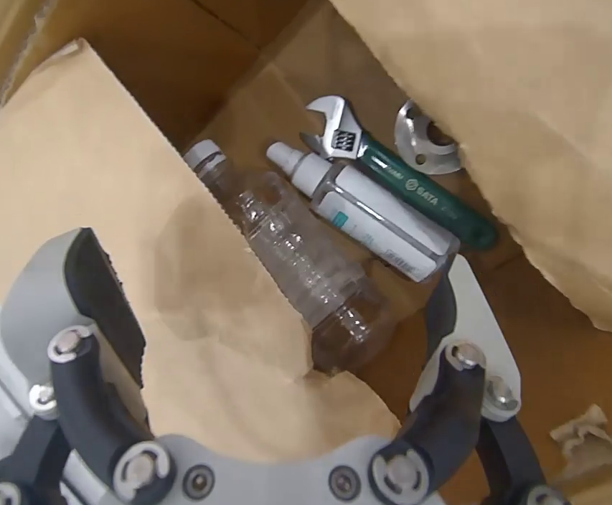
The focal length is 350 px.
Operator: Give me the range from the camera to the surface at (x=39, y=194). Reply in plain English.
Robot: The z-distance from the camera to the surface at (x=39, y=194) is 13.5 centimetres.
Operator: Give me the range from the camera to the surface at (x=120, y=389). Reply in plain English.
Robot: The z-distance from the camera to the surface at (x=120, y=389) is 7.8 centimetres.
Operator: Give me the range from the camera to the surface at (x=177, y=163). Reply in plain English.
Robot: The z-distance from the camera to the surface at (x=177, y=163) is 12.8 centimetres.
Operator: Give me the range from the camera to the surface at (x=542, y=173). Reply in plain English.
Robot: The z-distance from the camera to the surface at (x=542, y=173) is 11.4 centimetres.
